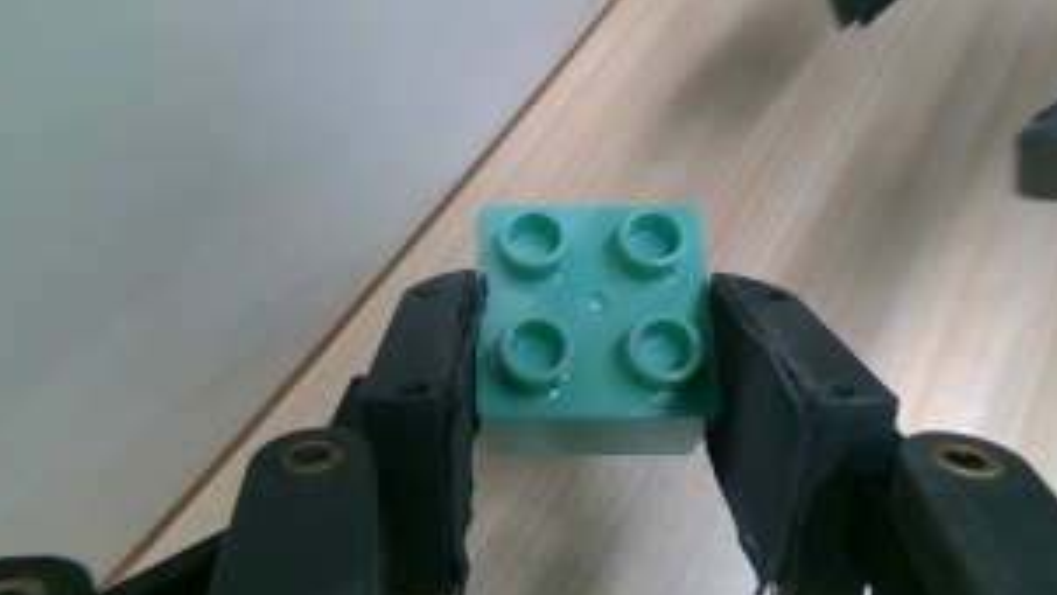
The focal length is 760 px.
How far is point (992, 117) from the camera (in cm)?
18.6
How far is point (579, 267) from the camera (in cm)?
9.3
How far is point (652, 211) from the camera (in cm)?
9.3
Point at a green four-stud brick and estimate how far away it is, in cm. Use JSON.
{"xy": [596, 334], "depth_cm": 8.9}
